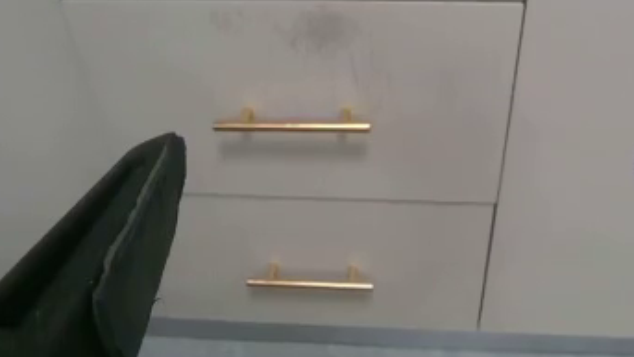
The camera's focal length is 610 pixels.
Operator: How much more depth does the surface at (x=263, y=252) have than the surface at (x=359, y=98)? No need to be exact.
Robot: 162 millimeters.
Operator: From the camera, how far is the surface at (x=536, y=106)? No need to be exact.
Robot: 555 millimeters.
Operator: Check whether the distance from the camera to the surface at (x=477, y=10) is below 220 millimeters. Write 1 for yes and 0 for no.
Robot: 0
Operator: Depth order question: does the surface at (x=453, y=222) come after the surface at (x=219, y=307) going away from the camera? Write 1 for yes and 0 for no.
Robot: 0
